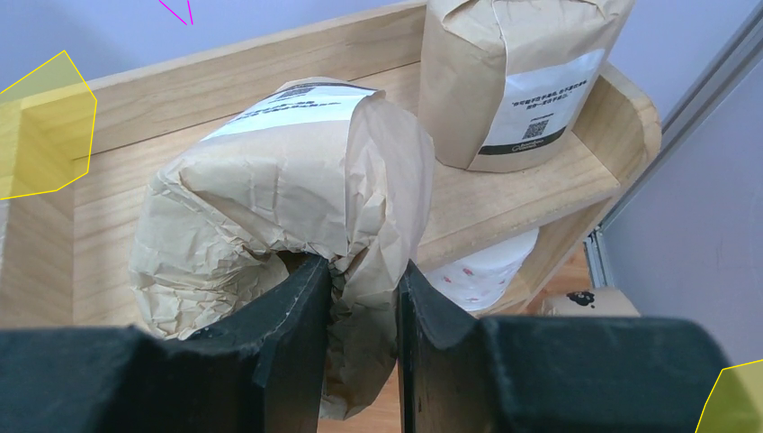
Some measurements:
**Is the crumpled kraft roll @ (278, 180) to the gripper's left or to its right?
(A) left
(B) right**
(A)

